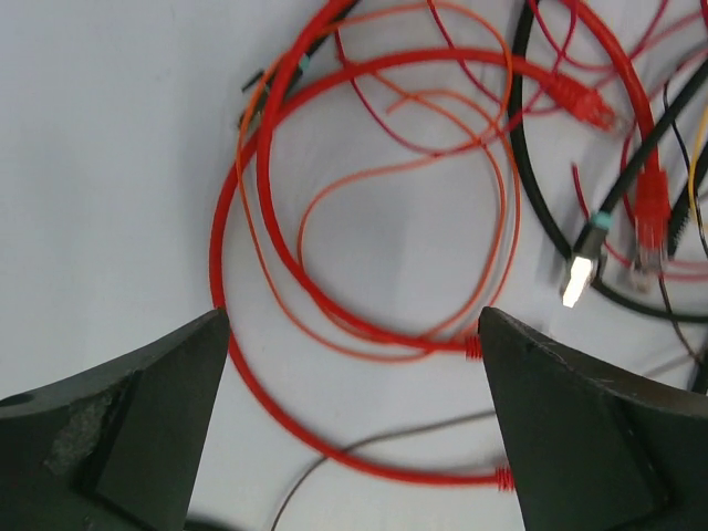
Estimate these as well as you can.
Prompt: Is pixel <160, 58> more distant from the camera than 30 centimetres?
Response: Nope

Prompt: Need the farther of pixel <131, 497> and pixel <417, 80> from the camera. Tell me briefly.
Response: Pixel <417, 80> is deeper.

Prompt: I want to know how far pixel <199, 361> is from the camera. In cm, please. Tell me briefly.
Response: The depth is 12.2 centimetres.

